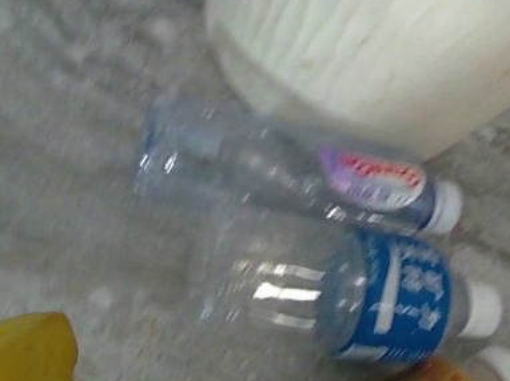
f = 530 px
Input: Would someone who claims the blue-labelled bottle at (355, 303) lies left of the image centre be mistaken?
Output: Yes.
Input: For someone behind the camera facing the same way, is the blue-labelled bottle at (355, 303) on their left-hand side?
Output: No.
